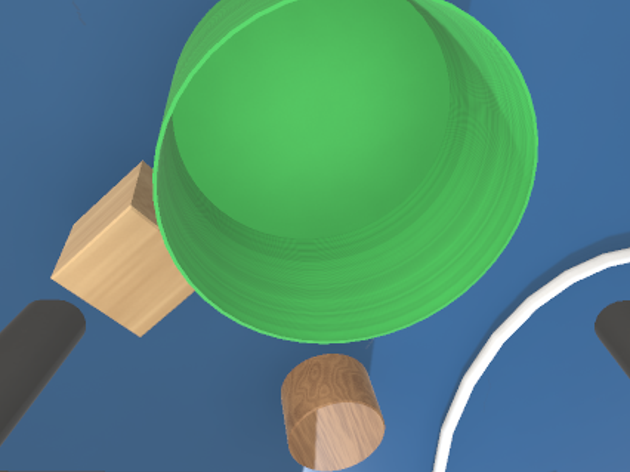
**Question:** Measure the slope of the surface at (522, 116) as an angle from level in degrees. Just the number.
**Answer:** 90

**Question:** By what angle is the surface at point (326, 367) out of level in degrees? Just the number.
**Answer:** 90

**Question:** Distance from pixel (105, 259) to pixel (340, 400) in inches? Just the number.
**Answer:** 4.6

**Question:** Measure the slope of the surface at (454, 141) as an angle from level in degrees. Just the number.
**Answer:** 90

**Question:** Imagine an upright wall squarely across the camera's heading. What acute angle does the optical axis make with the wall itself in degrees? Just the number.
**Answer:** 32

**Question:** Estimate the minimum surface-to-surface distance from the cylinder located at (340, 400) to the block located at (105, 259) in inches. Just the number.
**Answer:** 3.2

